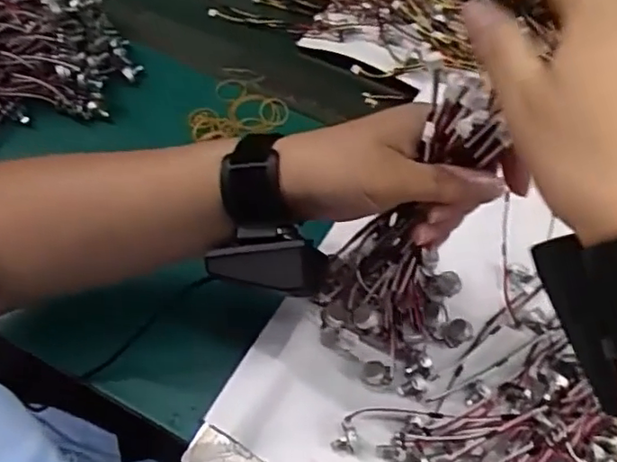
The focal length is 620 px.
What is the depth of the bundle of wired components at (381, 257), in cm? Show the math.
Edge pixels: (475, 73), (371, 385)
Actual size ≈ 20.2 cm
Apparent size = sqrt((475 - 371)^2 + (385 - 73)^2) = 329 px
Distance = focal length * actual size / apparent size = 620 * 20.2 / 329 = 38.1 cm
